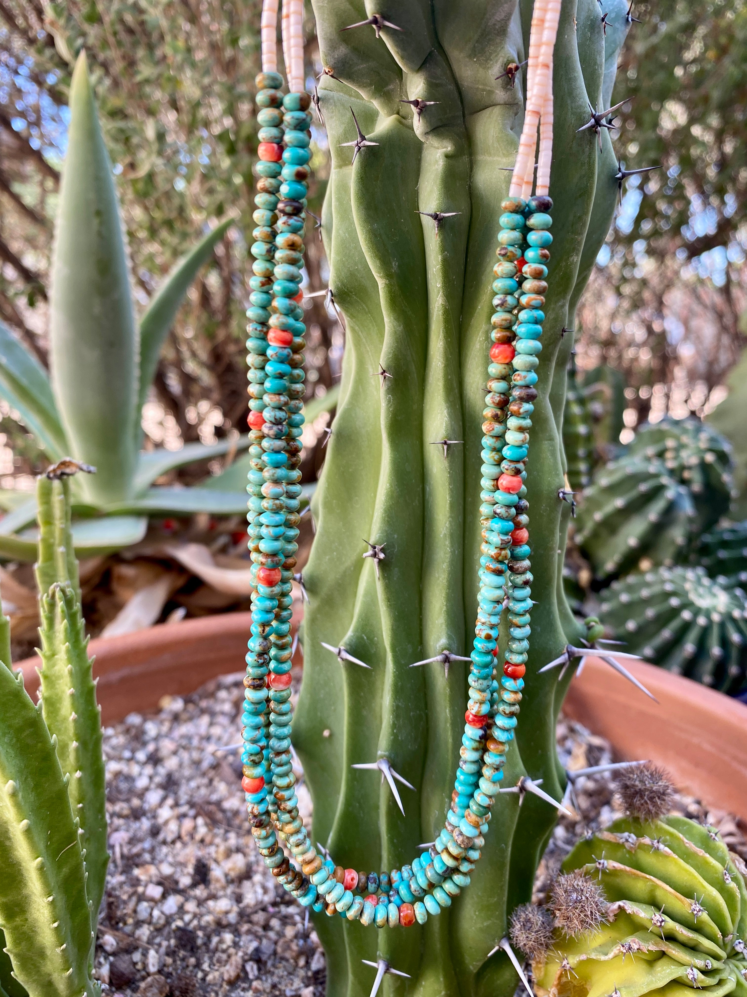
| the succulent plant at (654, 497) depth from viewpoint | 16.5 inches |
| camera depth of the turquoise beaded necklace | 9.2 inches |
| the terracotta pot at (159, 661) vs point (441, 9) nearer camera | point (441, 9) |
